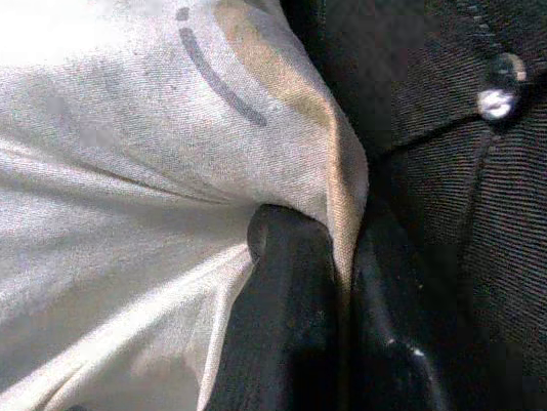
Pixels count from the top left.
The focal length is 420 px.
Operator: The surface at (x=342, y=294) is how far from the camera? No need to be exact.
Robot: Approximately 69 millimeters.
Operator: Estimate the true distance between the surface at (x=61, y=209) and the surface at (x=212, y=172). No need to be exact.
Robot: Just about 47 millimeters.
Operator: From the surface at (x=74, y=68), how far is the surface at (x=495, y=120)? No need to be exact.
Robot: Roughly 91 millimeters.
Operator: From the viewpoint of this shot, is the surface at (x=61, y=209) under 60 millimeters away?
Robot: Nope
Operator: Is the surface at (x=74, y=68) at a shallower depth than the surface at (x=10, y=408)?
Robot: Yep
